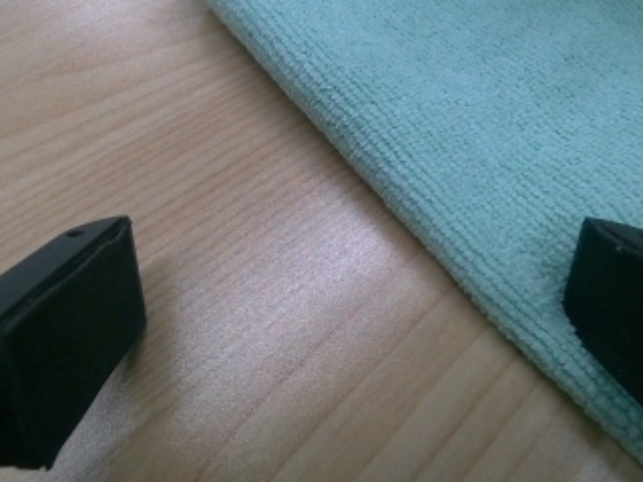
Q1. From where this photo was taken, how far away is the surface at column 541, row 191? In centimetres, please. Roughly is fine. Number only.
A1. 10

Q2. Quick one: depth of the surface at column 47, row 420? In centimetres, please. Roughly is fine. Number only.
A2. 6

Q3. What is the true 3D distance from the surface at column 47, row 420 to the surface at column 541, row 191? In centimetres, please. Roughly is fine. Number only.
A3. 10

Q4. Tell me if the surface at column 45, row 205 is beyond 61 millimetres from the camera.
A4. Yes.

